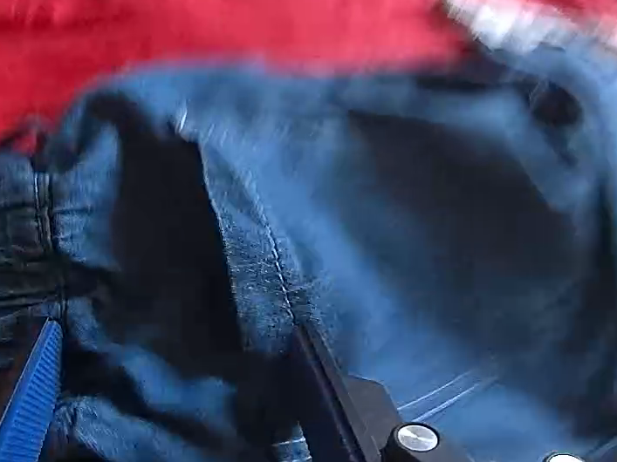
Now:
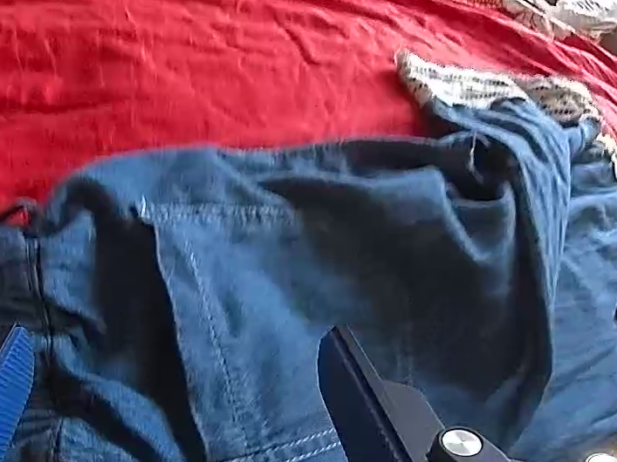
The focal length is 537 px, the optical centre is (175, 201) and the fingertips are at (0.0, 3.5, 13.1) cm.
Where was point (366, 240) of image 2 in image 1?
[437, 176]
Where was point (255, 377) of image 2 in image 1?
[335, 331]
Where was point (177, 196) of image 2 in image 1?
[222, 108]
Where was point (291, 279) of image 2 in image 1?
[355, 217]
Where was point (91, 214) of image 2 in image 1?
[116, 131]
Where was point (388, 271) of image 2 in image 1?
[459, 214]
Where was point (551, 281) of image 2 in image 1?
out of view
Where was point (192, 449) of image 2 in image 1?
[250, 423]
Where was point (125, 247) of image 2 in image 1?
[157, 178]
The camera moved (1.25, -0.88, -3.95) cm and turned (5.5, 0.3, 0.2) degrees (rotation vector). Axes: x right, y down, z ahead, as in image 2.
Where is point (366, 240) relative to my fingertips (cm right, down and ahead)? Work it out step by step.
Same point in image 1: (437, 176)
Lens distortion: too large to triangulate
Estimated depth ≈ 22.1 cm
Right of the camera ≈ 8.3 cm
Down from the camera ≈ 1.7 cm
Offset = (right, down, depth) - fingertips = (8.3, 1.7, 22.1) - (0.0, 3.5, 13.1) = (8.3, -1.8, 9.0) cm
Would the fingertips close on that exact spot? no
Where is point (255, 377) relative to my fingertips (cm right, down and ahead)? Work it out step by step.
Same point in image 1: (335, 331)
Lens distortion: small
Corrected for the turn = (335, 331) rotated by (-5.5, -0.3, -0.2) degrees = (337, 386)
Disparity in x = 337 - 255 = 82 px
Pixels from centre = 337 - 175 = 162 px
Depth = (focal length · move right - pixels from centre · move ahead) / disparity = (537 · 1.25 - 162 · (-3.95)) / 82 = (671.25 - (-639.9)) / 82 = 1311.15 / 82 = 16.0 cm
Right of the camera ≈ 2.5 cm
Down from the camera ≈ 5.5 cm
Offset = (right, down, depth) - fingertips = (2.5, 5.5, 16.0) - (0.0, 3.5, 13.1) = (2.5, 2.0, 2.9) cm
Would the fingertips close on that exact spot? no
